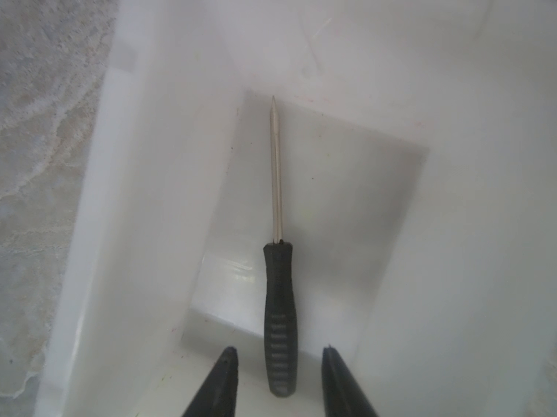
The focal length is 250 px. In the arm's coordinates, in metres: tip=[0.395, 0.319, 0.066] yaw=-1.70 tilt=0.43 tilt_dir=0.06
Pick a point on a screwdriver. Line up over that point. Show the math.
Screwdriver: at (279, 305)
Going straight down, the gripper lands at: (297, 315)
Offset right in the picture: about -0.010 m
Offset up in the picture: about 0.006 m
Picture right, in the arm's axes = (cos(yaw), sin(yaw)) = (cos(-1.70), sin(-1.70)) = (-0.129, -0.992)
Picture up, in the arm's axes = (-sin(yaw), cos(yaw)) = (0.992, -0.129)
Move = offset right * picture right + offset up * picture up = -0.010 * (-0.129, -0.992) + 0.006 * (0.992, -0.129) = (0.007, 0.009) m
Goal = tip + move = (0.395, 0.319) + (0.007, 0.009) = (0.402, 0.328) m
Length of the move = sqrt(0.007^2 + 0.009^2) = 0.011 m
Lined up to begin with (within 0.02 m)? 0.011 < 0.02, so yes
